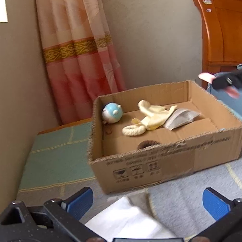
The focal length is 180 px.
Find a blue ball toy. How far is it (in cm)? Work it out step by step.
Pixel: (112, 113)
Opposite edges: (106, 122), (117, 103)
Size in pixels = sqrt((117 - 106)^2 + (122 - 103)^2) = 22 px
Real size: about 5.0 cm
Distance = focal length * real size / size in pixels = 180 * 5.0 / 22 = 40.9 cm
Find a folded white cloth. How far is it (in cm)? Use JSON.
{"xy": [125, 222], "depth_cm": 21.8}
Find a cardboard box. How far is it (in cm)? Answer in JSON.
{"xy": [169, 161], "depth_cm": 26.6}
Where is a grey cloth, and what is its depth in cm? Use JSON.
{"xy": [181, 120], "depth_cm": 38.1}
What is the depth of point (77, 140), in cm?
41.3
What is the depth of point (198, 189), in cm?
27.8
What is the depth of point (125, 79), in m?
1.145
